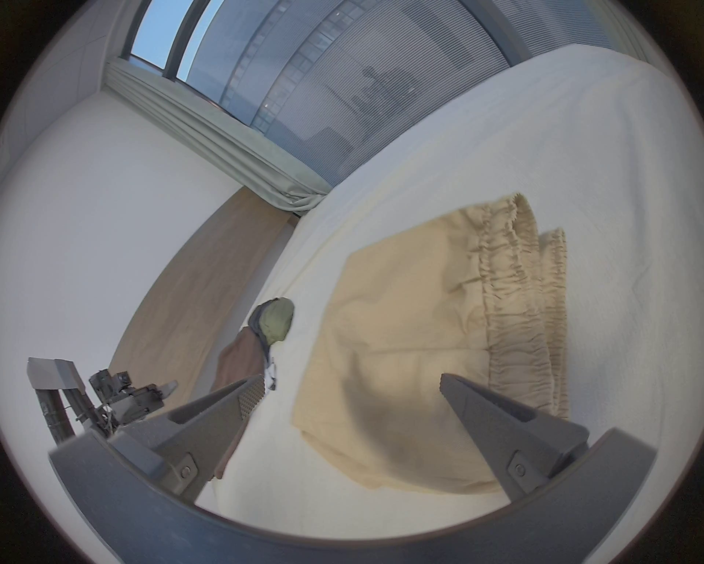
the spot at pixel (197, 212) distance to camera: 34 inches.
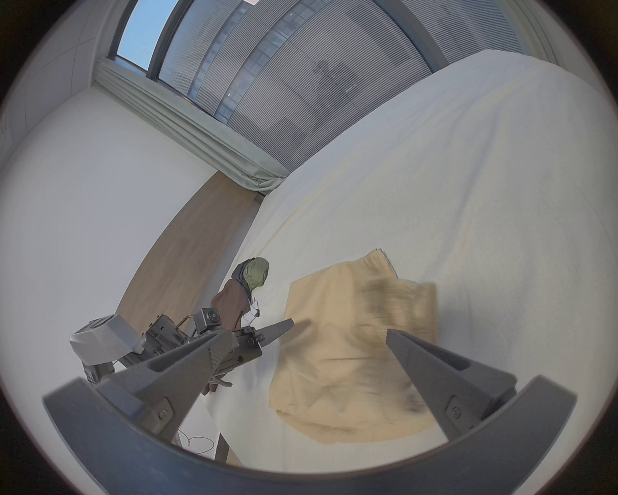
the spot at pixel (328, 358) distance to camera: 8 inches.
